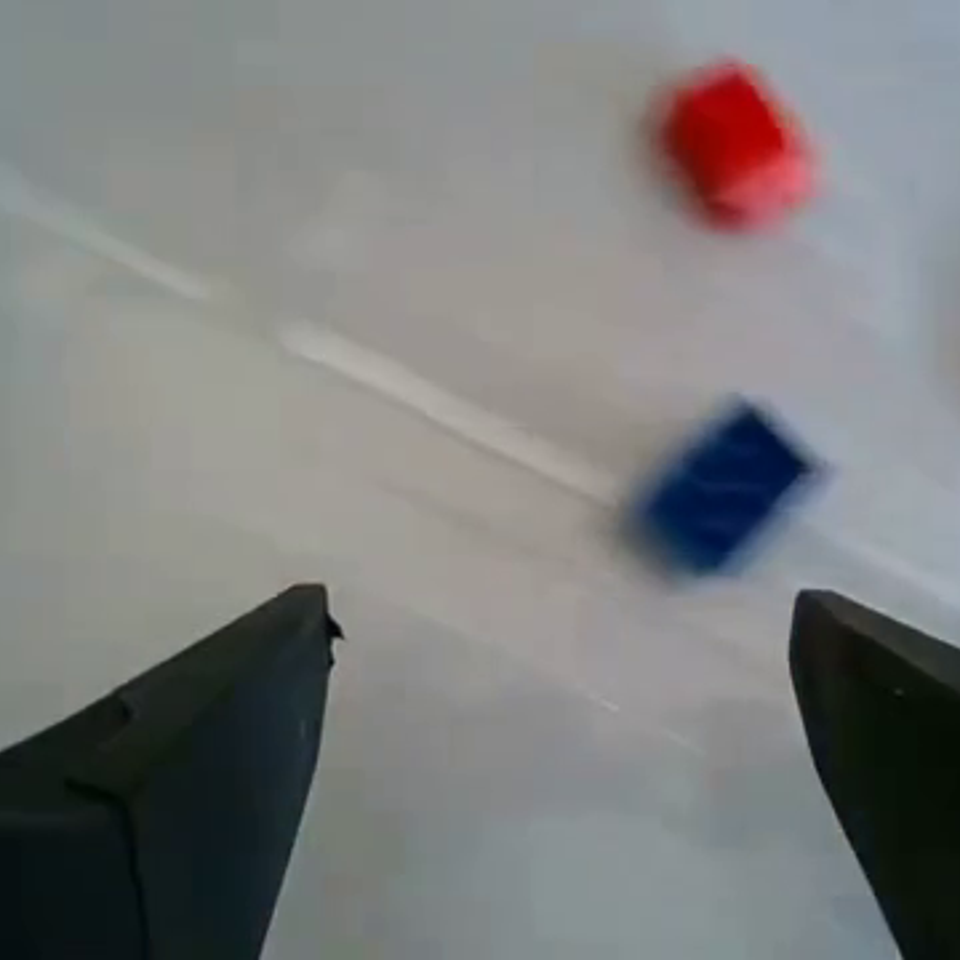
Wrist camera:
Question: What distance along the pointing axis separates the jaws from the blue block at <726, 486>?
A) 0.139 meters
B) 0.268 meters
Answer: A

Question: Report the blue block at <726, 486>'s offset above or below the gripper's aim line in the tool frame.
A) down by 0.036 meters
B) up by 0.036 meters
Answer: A

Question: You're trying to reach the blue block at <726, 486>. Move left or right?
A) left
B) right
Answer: B

